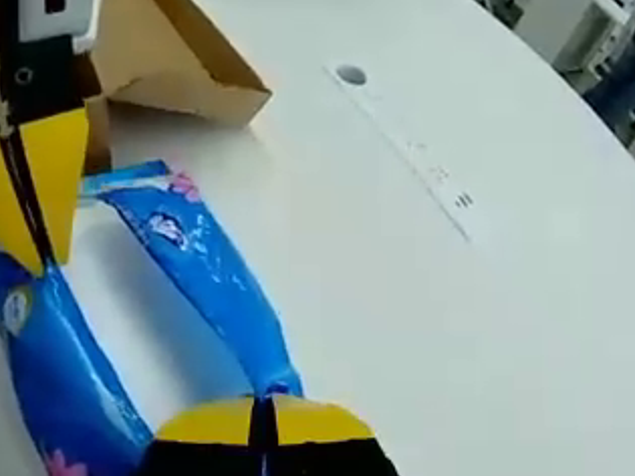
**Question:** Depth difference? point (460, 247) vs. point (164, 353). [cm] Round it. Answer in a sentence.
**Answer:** The depth of point (460, 247) exceeds that of point (164, 353) by 29 cm.

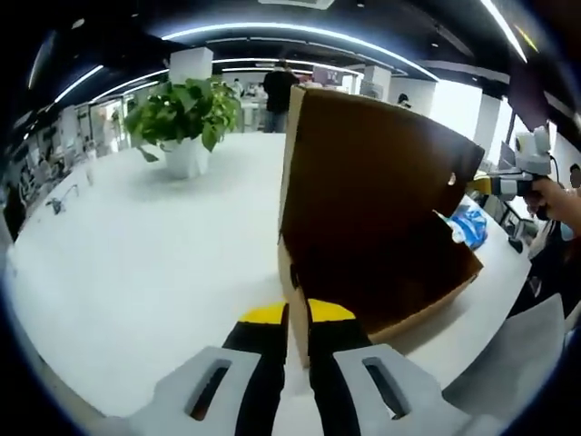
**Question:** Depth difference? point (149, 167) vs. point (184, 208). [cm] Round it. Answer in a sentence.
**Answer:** The depth of point (149, 167) exceeds that of point (184, 208) by 18 cm.

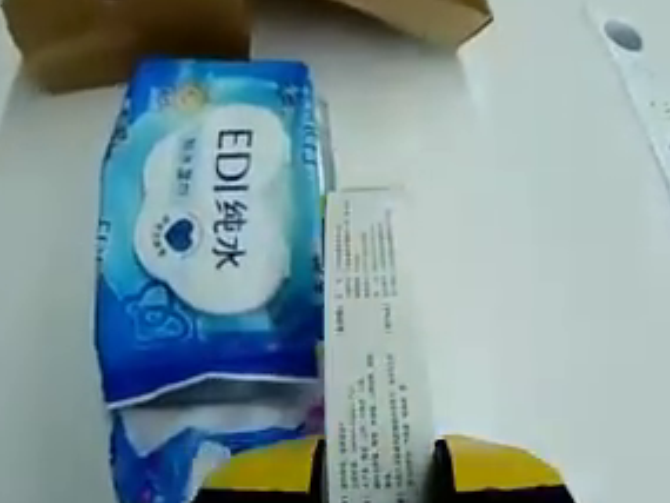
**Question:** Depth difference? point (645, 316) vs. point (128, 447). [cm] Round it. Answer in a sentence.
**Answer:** The depth of point (645, 316) exceeds that of point (128, 447) by 7 cm.

